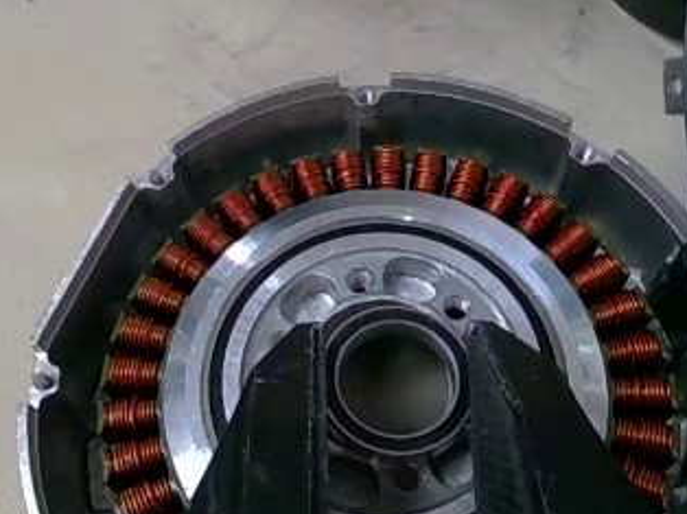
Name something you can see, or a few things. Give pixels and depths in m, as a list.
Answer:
- motor housing (379, 377): 0.114 m

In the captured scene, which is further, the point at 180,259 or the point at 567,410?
the point at 180,259

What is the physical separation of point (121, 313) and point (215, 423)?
0.022 meters

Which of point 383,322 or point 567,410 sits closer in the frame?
point 567,410

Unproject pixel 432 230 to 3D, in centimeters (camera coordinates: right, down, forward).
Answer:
(1.1, -0.3, 11.4)

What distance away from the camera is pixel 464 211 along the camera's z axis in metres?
0.113

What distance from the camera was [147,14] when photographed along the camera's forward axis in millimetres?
174

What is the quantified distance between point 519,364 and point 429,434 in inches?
0.78

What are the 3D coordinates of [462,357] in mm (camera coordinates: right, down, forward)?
(15, 12, 109)

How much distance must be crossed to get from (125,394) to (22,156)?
0.230 feet

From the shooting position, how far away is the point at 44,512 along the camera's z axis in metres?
0.103

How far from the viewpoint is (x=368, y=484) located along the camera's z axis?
0.346 ft

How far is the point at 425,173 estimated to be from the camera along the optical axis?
4.69 inches

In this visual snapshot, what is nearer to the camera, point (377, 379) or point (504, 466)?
point (504, 466)

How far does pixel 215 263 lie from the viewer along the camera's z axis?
0.372ft

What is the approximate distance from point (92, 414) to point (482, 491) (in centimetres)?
4.9

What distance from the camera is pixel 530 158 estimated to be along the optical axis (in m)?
0.119

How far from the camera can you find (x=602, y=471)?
0.253 feet
